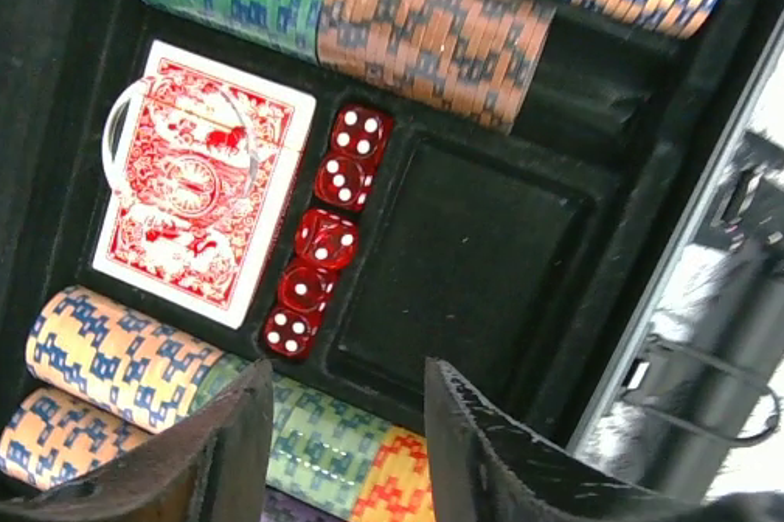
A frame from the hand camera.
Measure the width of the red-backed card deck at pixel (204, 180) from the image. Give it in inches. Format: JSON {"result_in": 2.8}
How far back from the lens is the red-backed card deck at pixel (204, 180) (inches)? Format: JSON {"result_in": 8.7}
